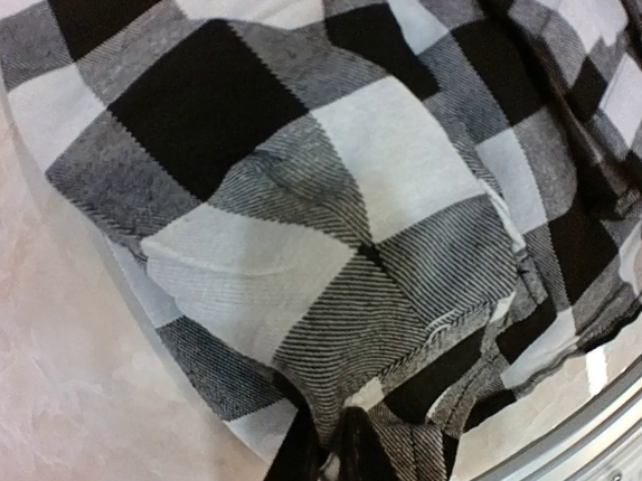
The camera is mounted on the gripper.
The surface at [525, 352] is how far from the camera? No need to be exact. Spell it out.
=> thirteen centimetres
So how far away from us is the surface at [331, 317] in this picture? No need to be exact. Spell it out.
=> eight centimetres
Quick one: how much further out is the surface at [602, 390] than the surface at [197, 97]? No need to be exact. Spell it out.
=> six centimetres
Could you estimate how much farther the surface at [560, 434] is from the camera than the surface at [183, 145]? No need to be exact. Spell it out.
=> six centimetres
